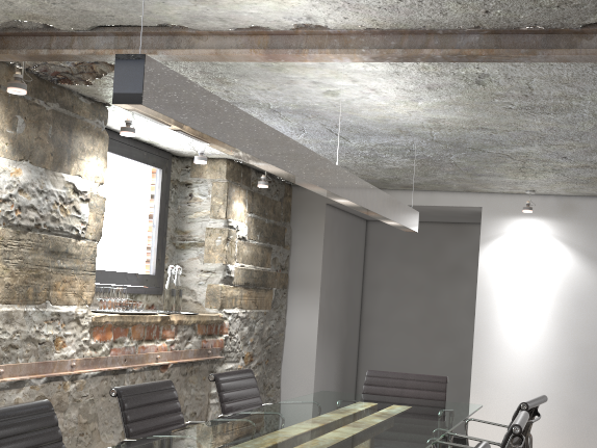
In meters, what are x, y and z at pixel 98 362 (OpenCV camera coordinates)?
(-1.03, 0.72, 4.84)

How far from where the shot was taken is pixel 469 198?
7277 mm

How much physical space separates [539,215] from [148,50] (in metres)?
4.42

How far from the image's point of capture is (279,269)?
293 inches

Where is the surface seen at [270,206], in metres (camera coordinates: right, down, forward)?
(-0.21, -0.13, 7.24)

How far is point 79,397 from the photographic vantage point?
15.5ft

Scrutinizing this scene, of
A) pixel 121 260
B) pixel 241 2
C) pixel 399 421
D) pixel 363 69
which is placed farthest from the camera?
pixel 121 260

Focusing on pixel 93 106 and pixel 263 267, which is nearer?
pixel 93 106

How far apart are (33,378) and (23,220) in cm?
71

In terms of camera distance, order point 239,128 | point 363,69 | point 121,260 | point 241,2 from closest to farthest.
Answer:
1. point 239,128
2. point 241,2
3. point 363,69
4. point 121,260

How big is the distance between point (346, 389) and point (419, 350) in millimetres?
791

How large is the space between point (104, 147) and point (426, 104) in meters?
1.72

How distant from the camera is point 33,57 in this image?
11.9 feet

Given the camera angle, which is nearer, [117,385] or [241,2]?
[241,2]

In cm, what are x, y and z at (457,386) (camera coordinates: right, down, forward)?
(149, 152, 850)

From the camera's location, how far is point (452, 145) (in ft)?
17.2

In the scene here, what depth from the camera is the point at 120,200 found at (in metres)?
5.85

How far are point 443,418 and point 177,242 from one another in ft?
9.52

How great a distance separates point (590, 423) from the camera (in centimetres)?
681

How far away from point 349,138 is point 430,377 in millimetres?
1438

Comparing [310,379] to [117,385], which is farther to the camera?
[310,379]

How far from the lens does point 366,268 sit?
29.2 ft

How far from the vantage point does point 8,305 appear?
13.7 ft
